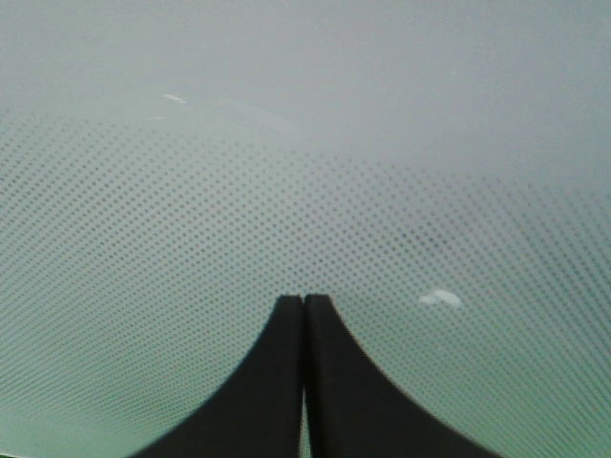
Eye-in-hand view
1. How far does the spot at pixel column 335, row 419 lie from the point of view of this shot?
About 0.067 m.
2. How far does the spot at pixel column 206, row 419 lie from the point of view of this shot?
About 0.067 m.
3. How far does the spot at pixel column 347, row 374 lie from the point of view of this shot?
About 0.081 m.
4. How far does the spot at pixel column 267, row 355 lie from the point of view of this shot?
About 0.087 m.
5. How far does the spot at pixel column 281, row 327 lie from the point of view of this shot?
About 0.098 m.
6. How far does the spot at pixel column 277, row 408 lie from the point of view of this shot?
About 0.070 m.
